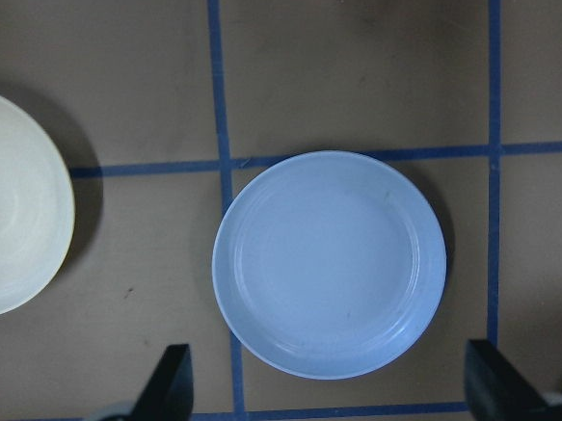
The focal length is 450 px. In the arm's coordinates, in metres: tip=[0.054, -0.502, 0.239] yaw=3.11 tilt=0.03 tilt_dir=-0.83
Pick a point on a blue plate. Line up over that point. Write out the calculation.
Blue plate: pixel (330, 257)
Where the gripper would land: (312, 235)
Gap right in the image ≈ 0.016 m
Gap up in the image ≈ -0.022 m
Image right, in the arm's axes = (cos(yaw), sin(yaw)) = (cos(3.11), sin(3.11)) = (-1.000, 0.032)
Image up, in the arm's axes = (-sin(yaw), cos(yaw)) = (-0.032, -1.000)
Move = gap right · image right + gap up · image up = 0.016 · (-1.000, 0.032) + (-0.022) · (-0.032, -1.000) = (-0.015, 0.023) m
New position = tip + move = (0.054, -0.502) + (-0.015, 0.023) = (0.039, -0.479) m
Distance to move = √((-0.015)² + 0.023²) = 0.027 m
Lined up to begin with (within 0.02 m)? 0.027 ≥ 0.02, so no
